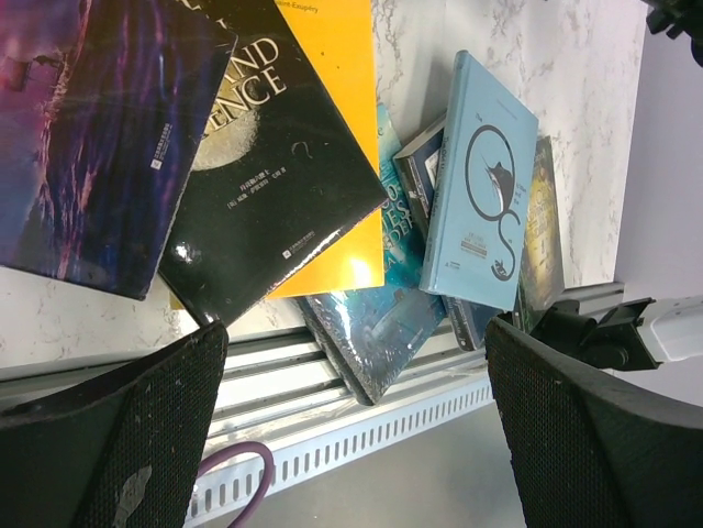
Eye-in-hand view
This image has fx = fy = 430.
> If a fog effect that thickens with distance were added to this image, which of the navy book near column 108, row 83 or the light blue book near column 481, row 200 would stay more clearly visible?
the navy book
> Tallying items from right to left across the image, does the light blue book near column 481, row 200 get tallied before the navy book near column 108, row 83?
yes
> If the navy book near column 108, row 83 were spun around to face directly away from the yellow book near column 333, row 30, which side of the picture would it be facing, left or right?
left
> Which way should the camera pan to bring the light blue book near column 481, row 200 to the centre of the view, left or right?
right
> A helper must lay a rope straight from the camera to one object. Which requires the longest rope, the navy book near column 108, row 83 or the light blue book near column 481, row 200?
the light blue book
